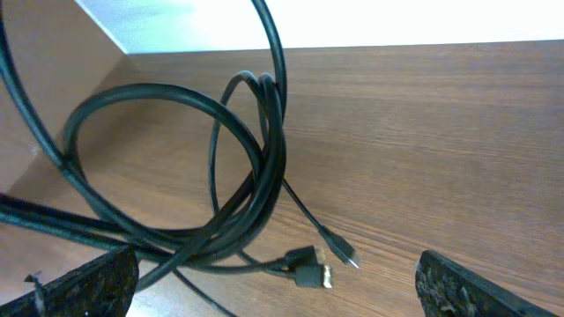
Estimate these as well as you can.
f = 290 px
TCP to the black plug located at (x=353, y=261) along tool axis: 223mm
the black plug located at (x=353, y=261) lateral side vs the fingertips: right
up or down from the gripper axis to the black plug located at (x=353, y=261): down
